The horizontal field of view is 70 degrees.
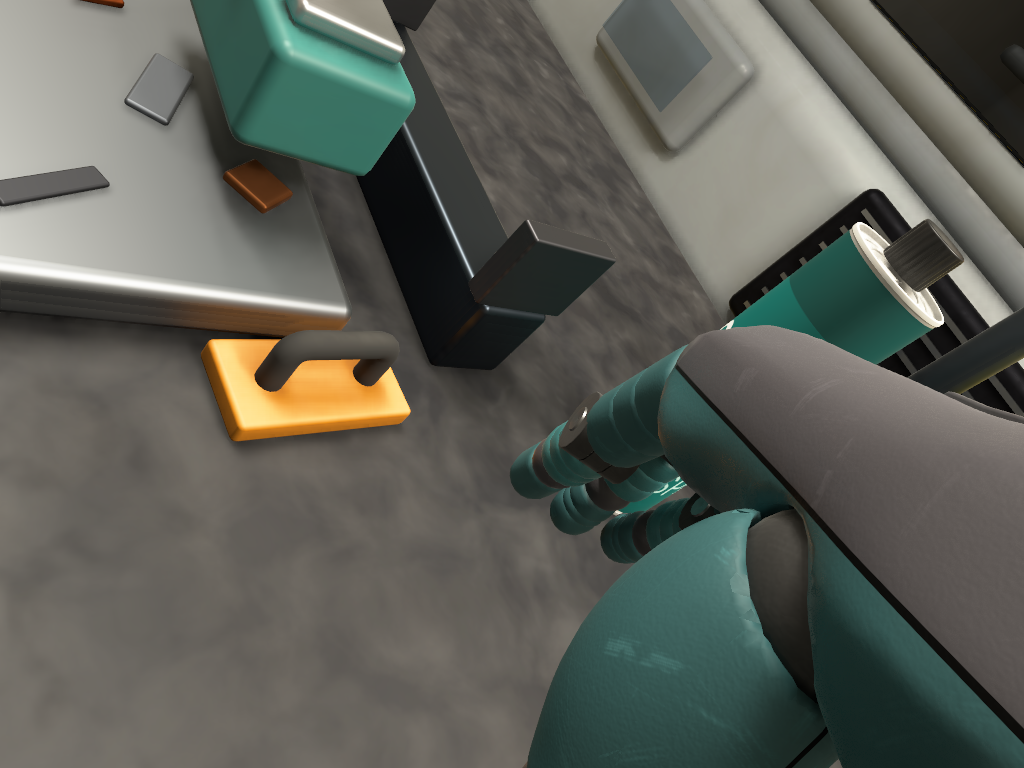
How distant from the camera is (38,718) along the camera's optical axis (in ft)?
0.76

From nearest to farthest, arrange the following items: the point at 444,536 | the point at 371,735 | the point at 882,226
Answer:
the point at 371,735 → the point at 444,536 → the point at 882,226

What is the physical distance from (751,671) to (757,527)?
1.7cm

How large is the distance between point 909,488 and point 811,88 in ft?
8.02

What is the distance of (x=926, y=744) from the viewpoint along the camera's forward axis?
0.06m

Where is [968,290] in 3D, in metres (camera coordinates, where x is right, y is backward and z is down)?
(1.159, -1.866, -0.237)

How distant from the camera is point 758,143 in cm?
223.8

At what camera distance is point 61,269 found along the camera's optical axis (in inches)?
11.60

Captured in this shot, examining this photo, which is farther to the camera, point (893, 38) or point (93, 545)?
point (893, 38)

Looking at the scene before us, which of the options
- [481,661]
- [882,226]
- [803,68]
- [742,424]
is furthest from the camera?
[803,68]

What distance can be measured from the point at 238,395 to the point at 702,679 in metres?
0.29

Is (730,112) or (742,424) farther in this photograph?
(730,112)

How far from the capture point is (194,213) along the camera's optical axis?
0.36 m

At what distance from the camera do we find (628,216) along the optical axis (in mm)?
811

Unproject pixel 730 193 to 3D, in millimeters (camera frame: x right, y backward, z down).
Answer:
(683, -2297, -596)

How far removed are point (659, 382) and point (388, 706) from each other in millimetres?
231

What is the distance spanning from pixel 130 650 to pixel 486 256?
0.28 m

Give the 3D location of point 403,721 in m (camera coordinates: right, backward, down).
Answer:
(-0.046, -0.309, 0.142)

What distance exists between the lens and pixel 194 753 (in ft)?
0.83

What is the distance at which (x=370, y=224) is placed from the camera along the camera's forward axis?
49.7cm

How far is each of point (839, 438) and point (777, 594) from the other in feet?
0.06

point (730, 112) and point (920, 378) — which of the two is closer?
point (920, 378)

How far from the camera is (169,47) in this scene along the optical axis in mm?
419
